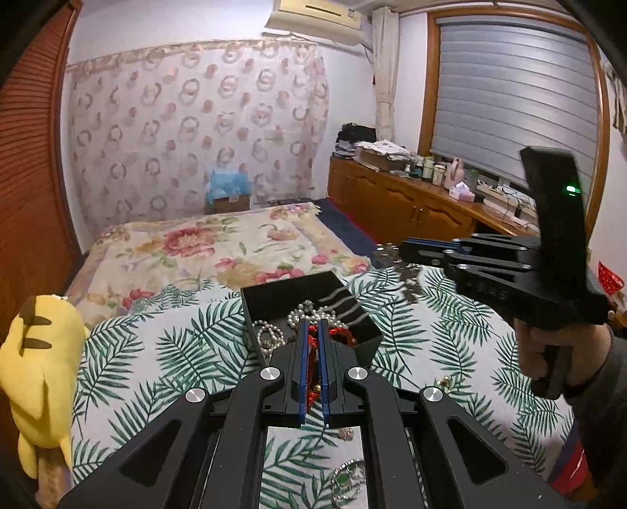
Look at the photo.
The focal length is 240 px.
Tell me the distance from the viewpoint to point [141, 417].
The depth of point [141, 417] is 0.17 m.
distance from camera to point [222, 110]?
Point [222, 110] sits 1.55 m from the camera.
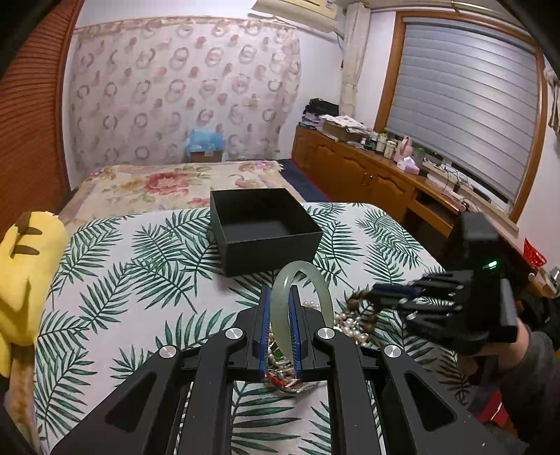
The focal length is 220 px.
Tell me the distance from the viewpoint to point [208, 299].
The depth of point [208, 299] is 0.23 m.
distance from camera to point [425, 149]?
Point [425, 149] sits 1.40 m from the camera.
